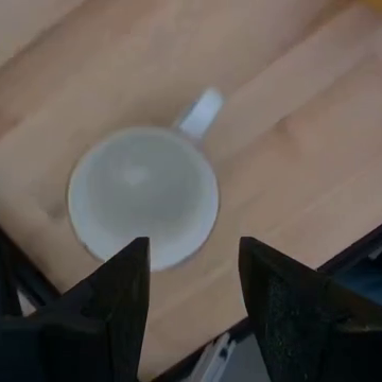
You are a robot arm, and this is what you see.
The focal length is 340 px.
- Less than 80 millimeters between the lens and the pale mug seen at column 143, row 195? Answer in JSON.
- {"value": false}
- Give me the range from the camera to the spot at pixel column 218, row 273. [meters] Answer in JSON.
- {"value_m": 0.359}
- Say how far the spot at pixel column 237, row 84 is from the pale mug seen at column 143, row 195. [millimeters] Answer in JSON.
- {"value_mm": 165}
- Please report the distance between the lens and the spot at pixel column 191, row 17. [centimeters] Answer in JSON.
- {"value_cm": 29.8}
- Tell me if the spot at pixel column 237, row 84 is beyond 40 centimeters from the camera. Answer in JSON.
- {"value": false}
